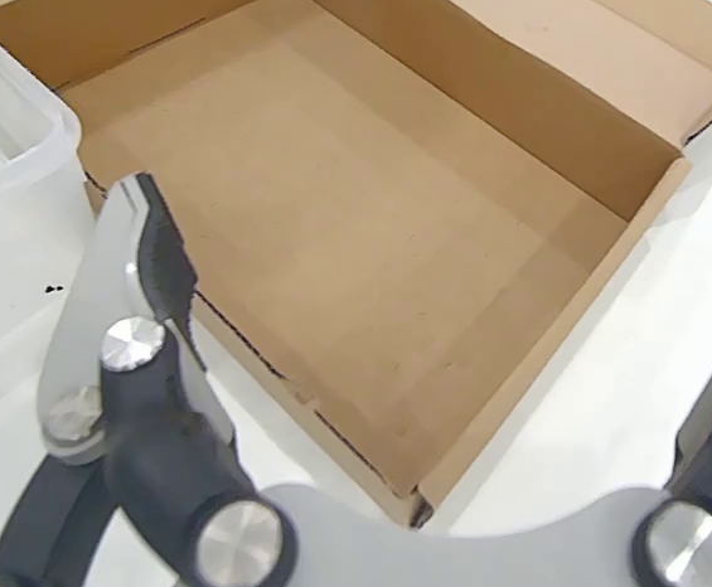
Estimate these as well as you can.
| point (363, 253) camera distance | 13 in |
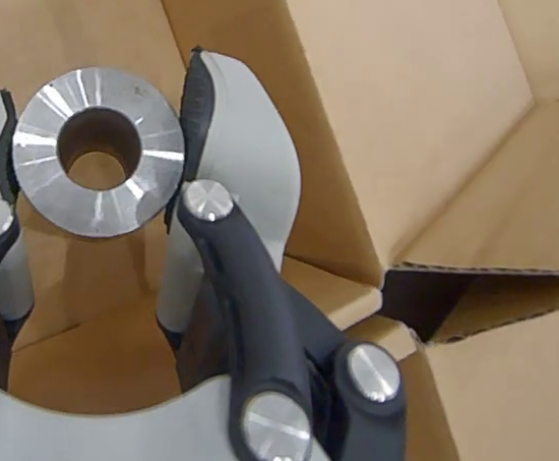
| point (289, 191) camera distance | 4 in |
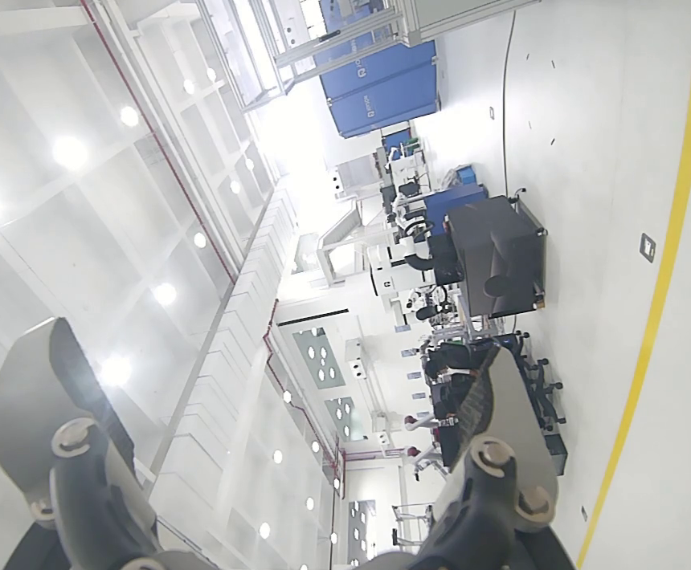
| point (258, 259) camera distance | 255 in |
